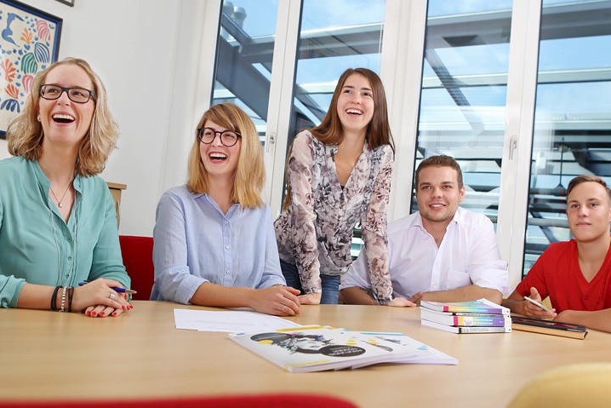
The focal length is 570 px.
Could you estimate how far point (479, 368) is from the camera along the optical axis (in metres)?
1.09

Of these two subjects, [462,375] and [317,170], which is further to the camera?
[317,170]

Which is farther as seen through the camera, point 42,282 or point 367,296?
point 367,296

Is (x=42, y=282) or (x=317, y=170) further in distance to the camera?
(x=317, y=170)

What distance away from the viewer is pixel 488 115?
3.50m

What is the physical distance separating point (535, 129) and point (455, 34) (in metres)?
0.81

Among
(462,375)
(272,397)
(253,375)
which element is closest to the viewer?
(272,397)

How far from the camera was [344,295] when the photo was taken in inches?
96.7

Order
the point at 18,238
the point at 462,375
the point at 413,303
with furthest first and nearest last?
the point at 413,303, the point at 18,238, the point at 462,375

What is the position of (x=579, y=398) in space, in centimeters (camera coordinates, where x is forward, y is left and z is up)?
(43, -21, -15)

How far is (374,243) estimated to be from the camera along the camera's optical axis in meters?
2.36

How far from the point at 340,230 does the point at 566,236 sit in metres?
1.54

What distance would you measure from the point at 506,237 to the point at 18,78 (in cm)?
302

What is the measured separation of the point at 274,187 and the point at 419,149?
1.07 metres

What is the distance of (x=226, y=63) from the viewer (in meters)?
4.43

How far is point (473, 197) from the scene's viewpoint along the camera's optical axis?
3479mm

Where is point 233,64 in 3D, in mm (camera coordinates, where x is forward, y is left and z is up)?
(4410, 562, 1091)

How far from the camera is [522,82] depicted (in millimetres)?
3408

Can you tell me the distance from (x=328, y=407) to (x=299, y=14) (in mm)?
4098

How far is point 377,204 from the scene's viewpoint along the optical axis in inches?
94.0

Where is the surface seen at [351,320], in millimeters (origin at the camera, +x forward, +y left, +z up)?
(1562, -125, -321)

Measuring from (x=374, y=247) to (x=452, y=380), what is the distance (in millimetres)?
1402

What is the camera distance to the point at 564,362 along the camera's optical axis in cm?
125
